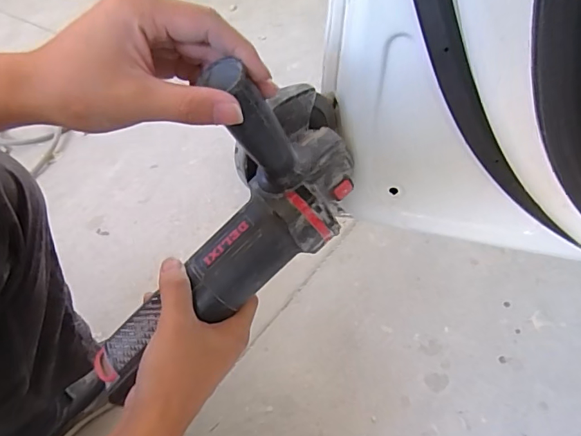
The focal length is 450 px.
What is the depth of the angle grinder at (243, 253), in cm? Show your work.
Edge pixels: (239, 61), (115, 405)
Real size ≈ 27.6 cm
Apparent size = √((239 - 115)² + (405 - 61)²) = 366 px
Depth = focal length × real size / apparent size = 450 × 27.6 / 366 = 33.9 cm
